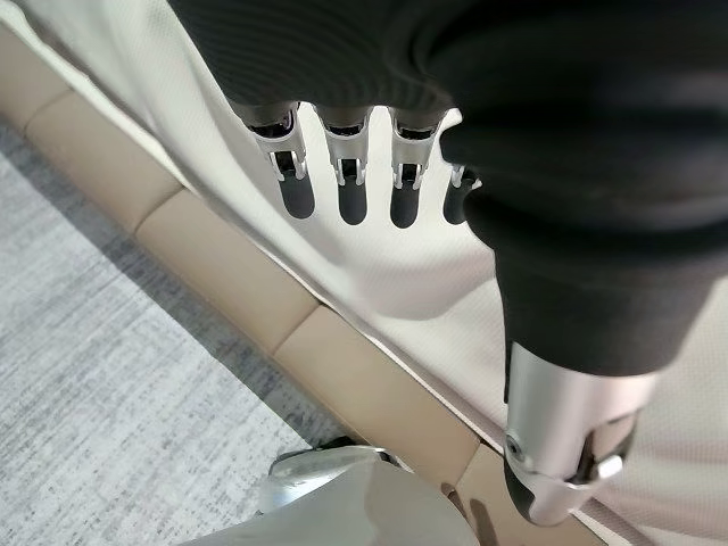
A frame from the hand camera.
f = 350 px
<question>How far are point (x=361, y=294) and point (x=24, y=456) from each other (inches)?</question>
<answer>20.9in.</answer>
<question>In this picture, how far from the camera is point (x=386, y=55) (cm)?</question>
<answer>6.2cm.</answer>
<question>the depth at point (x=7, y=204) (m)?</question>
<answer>0.630m.</answer>
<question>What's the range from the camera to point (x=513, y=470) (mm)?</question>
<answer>89mm.</answer>
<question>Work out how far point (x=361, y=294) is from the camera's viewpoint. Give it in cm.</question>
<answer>34.0cm.</answer>
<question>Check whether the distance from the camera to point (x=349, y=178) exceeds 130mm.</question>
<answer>Yes.</answer>
